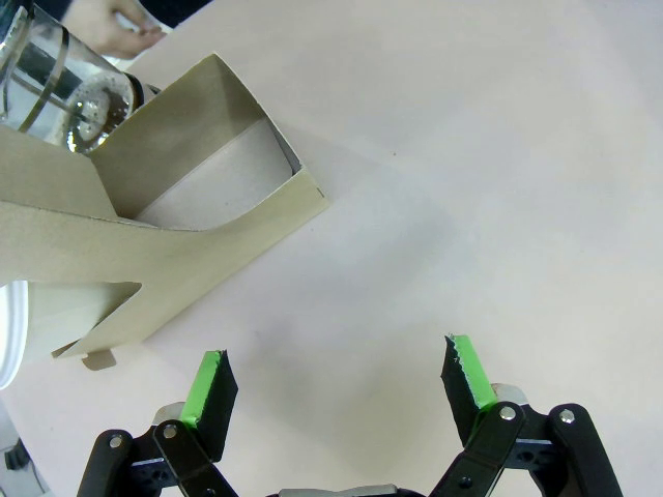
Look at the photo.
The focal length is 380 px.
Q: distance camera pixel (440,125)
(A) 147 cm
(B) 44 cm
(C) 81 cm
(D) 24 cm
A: (D) 24 cm
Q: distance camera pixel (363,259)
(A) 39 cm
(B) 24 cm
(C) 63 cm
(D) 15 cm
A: (B) 24 cm
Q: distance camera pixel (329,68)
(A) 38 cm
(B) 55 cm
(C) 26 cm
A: (C) 26 cm
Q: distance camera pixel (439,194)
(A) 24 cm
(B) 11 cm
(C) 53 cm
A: (A) 24 cm
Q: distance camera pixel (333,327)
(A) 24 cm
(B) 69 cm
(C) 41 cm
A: (A) 24 cm
